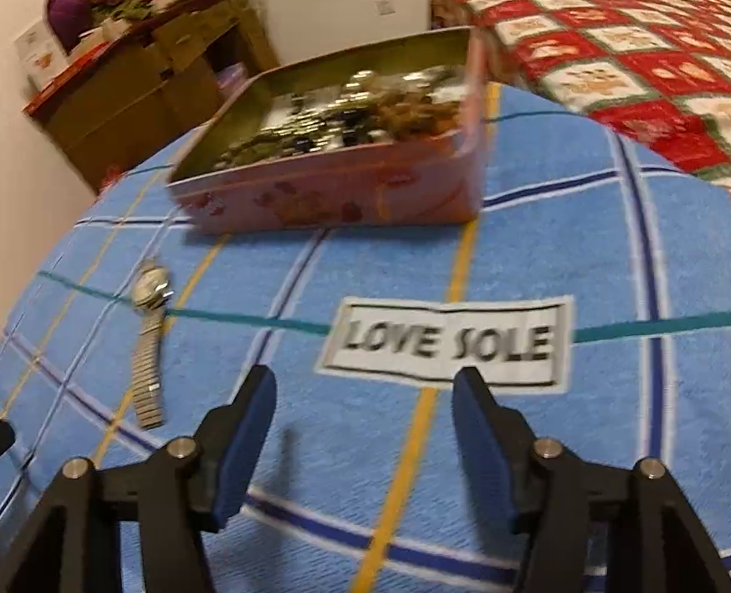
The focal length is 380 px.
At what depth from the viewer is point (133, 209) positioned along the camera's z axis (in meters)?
0.314

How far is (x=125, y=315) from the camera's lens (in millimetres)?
224

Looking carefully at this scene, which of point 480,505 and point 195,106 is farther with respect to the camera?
point 195,106

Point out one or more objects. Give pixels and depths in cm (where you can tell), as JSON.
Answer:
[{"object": "LOVE SOLE label", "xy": [446, 344], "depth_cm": 14.0}, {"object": "tin", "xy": [334, 187], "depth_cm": 17.7}, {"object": "red patterned quilt", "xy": [713, 101]}]

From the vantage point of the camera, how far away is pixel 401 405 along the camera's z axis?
0.132m

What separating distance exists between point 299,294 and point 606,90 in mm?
278

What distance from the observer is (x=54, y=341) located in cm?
23.5

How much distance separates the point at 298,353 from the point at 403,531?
0.286 feet

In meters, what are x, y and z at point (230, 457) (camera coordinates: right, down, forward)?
(-0.030, 0.037, 0.077)

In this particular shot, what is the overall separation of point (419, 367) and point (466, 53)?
0.736 feet

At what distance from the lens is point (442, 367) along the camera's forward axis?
0.443ft

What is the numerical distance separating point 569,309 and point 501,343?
1.11 inches

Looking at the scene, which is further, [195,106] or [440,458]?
[195,106]

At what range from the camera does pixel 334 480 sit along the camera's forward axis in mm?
123

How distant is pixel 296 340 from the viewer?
0.166 m

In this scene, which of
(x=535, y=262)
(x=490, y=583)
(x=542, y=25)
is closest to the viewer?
(x=490, y=583)

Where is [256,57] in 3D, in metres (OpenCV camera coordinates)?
(-0.526, -1.150, 1.521)

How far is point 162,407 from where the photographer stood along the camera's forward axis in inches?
6.56
